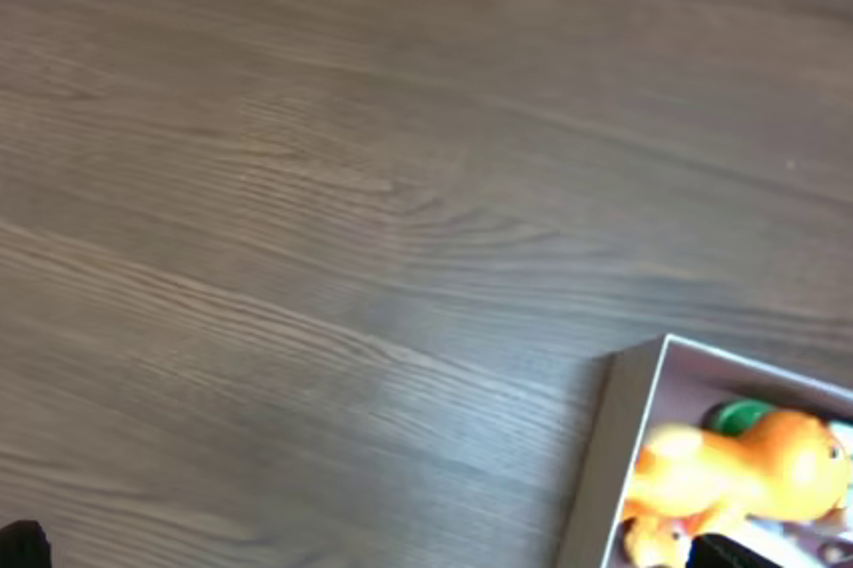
Prompt: The orange toy on the left side of the tool? Reply YES or NO.
Response: NO

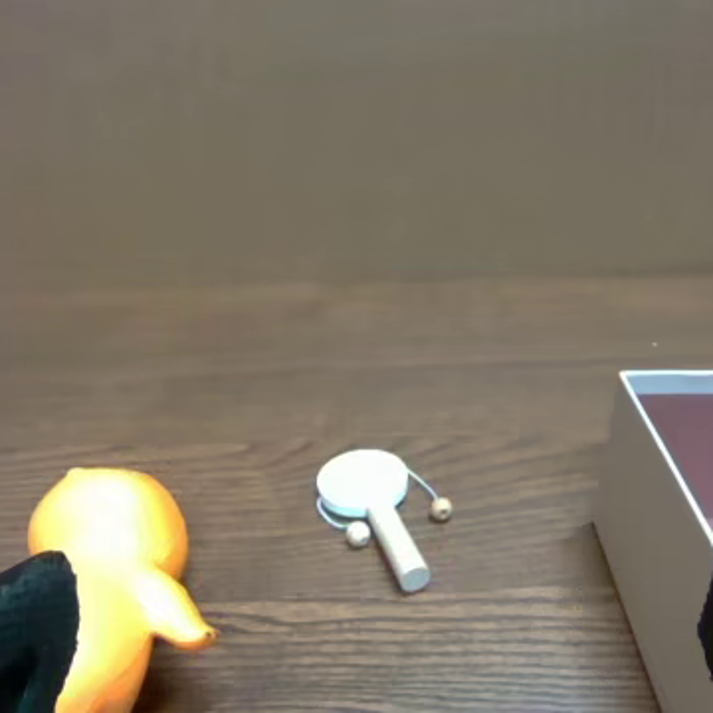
Prompt: The orange toy on the left side of the tool? Reply YES or NO.
Response: YES

